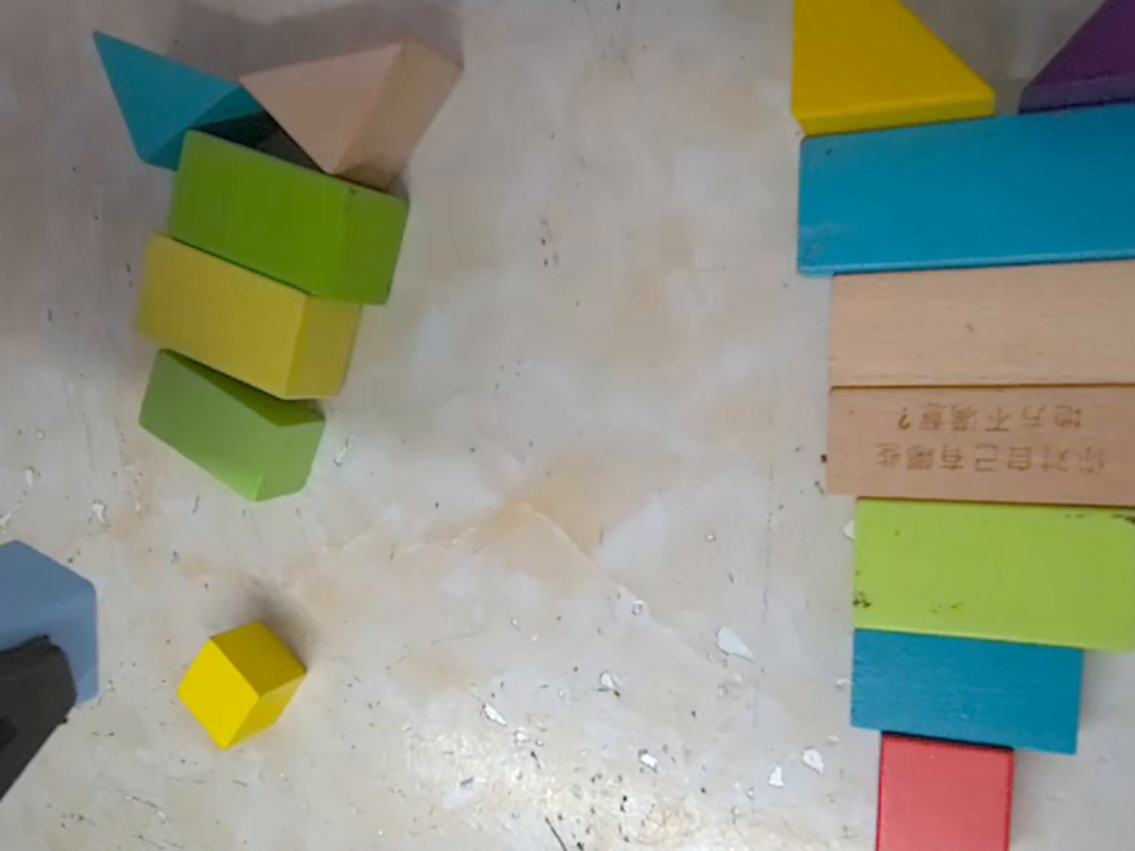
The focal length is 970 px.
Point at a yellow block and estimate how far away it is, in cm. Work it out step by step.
Pixel: (257, 312)
Edge pixels: (141, 286), (348, 363)
Apparent size = sqrt((348 - 141)^2 + (363 - 286)^2) = 221 px
Real size ≈ 6.6 cm
Depth = focal length * real size / apparent size = 970 * 6.6 / 221 = 29.0 cm
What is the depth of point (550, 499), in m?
0.282
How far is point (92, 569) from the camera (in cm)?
35.9
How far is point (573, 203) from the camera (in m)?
0.268
